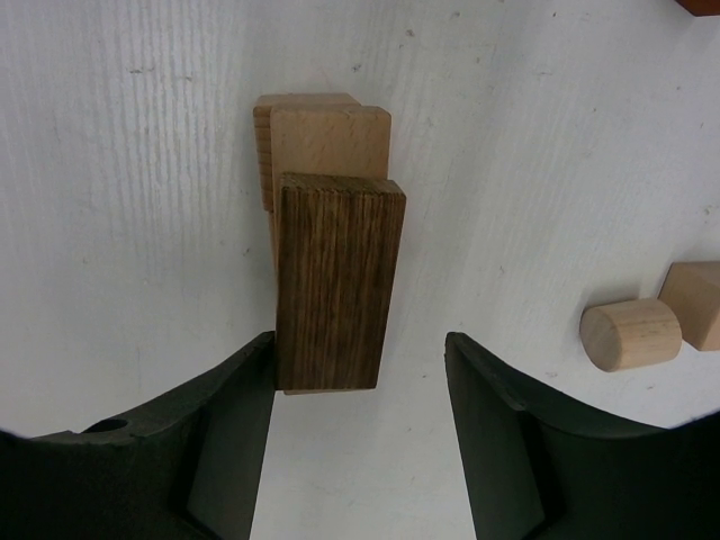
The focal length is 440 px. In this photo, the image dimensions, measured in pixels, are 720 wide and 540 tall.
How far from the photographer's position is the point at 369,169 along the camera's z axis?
0.113 metres

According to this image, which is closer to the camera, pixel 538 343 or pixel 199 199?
pixel 199 199

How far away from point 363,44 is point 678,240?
0.532 ft

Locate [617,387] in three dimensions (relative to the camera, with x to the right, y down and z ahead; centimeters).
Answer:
(13.2, 5.9, 23.4)

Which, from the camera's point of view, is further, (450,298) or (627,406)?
(627,406)

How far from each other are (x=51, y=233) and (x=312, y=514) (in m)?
0.187

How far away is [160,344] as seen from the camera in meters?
0.177

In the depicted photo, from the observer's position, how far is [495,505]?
3.62 inches

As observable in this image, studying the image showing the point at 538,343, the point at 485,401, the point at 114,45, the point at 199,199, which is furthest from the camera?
the point at 538,343

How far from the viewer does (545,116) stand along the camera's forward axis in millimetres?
161

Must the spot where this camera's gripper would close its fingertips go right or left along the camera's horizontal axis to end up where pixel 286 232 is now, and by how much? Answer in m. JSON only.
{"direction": "left", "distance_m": 0.018}

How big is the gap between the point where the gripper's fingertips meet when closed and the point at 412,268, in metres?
0.043

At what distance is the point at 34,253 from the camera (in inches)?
6.03

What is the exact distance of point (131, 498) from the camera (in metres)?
0.057

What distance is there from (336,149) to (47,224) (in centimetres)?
11.0

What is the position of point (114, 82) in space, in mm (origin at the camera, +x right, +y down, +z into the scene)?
(-78, -60, 134)

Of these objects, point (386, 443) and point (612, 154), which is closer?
point (612, 154)

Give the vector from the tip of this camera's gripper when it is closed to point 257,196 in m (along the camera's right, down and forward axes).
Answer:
(-0.038, -0.047, 0.008)

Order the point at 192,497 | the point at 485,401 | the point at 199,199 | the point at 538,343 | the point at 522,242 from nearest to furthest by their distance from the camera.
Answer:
the point at 192,497
the point at 485,401
the point at 199,199
the point at 522,242
the point at 538,343

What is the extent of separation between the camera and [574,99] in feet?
0.525

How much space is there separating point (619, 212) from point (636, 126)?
3.5 cm

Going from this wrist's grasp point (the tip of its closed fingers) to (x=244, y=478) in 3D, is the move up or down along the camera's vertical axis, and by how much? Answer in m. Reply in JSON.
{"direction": "down", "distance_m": 0.030}

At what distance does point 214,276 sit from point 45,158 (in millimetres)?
65

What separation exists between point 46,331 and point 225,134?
104mm

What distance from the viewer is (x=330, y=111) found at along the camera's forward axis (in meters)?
0.108

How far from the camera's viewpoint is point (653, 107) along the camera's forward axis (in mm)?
166

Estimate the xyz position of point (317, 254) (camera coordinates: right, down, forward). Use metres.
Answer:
(-0.013, -0.005, 0.110)
